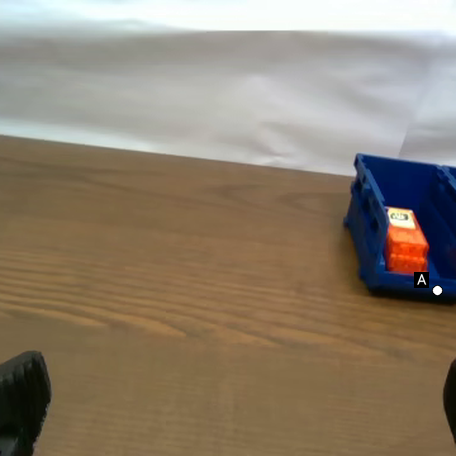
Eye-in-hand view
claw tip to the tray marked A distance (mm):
329
